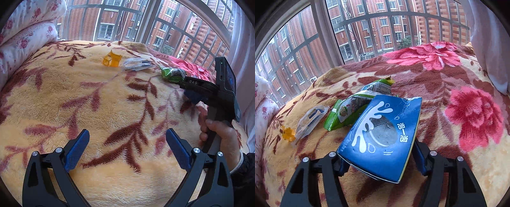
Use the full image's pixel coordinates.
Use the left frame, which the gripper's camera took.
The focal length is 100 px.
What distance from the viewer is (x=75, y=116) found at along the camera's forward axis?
0.423 feet

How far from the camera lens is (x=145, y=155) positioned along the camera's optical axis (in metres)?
0.122

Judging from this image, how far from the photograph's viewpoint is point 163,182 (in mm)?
85

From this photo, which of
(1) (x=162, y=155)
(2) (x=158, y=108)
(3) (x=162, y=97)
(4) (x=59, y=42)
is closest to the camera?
(1) (x=162, y=155)

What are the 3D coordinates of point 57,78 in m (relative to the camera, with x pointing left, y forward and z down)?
(0.140, 0.153, -0.049)

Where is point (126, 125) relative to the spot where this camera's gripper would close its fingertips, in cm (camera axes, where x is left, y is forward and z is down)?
(0.2, 1.7, -0.1)

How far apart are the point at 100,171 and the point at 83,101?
106mm

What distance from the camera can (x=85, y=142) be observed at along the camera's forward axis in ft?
0.318

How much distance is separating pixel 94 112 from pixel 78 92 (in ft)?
0.157

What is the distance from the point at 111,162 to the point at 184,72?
0.348 meters

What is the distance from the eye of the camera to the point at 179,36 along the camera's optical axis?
0.495 meters

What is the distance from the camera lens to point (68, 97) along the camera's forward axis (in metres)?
0.141

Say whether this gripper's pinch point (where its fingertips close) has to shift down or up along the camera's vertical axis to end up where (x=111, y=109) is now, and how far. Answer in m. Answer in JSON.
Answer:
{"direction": "up", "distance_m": 0.026}

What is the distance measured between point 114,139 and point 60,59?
9.57 inches

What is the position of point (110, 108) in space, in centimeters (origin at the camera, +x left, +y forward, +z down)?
(2.9, 15.6, 0.7)

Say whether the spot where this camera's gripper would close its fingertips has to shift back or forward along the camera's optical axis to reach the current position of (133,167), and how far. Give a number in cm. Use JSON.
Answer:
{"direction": "back", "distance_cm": 3.2}

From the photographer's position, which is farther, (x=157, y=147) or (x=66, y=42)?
(x=66, y=42)

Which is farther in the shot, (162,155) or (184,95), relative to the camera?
(184,95)

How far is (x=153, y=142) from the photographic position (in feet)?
0.466

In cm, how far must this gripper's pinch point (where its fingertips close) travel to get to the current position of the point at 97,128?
4.3

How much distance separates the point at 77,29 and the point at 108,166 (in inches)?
28.08

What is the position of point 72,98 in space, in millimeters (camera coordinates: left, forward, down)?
(91, 143, -8)

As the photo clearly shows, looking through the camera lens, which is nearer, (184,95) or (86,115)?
(86,115)

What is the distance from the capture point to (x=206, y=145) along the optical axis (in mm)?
121

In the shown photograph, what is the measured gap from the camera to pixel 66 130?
113mm

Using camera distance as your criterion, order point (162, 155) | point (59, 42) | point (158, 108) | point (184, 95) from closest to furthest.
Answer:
point (162, 155) → point (158, 108) → point (184, 95) → point (59, 42)

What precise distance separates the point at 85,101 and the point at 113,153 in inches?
3.59
